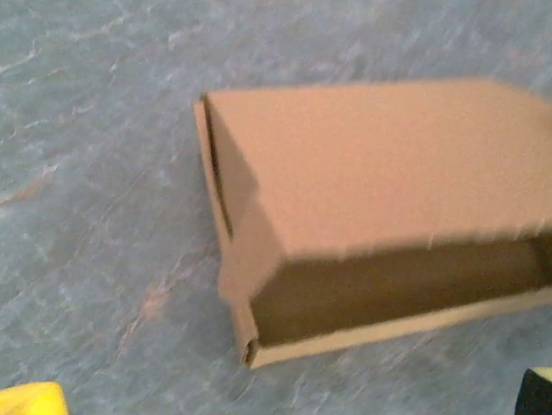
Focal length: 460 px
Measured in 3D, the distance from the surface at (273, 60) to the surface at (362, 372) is 23.4 centimetres.
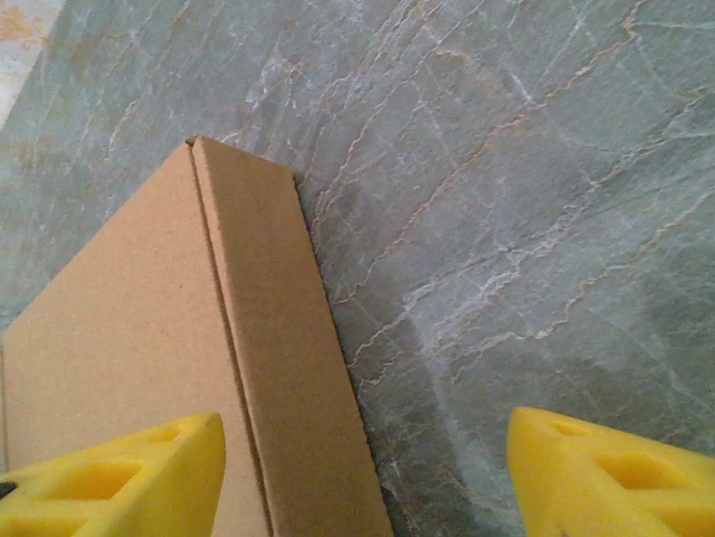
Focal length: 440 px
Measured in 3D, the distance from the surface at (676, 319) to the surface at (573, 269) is 2.3 centimetres.
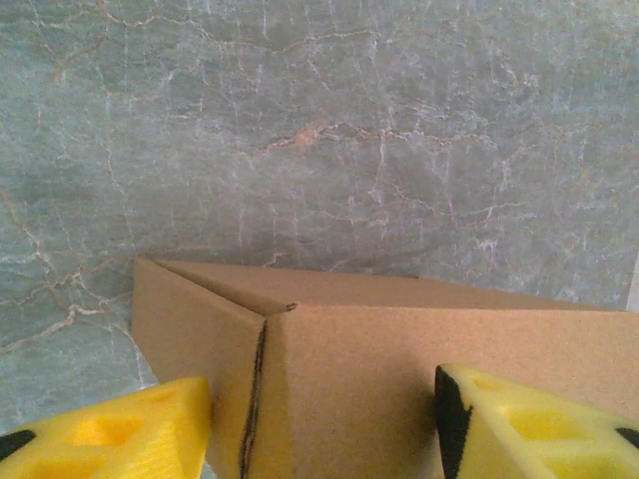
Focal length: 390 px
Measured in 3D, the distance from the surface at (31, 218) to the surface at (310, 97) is 15.6 centimetres.
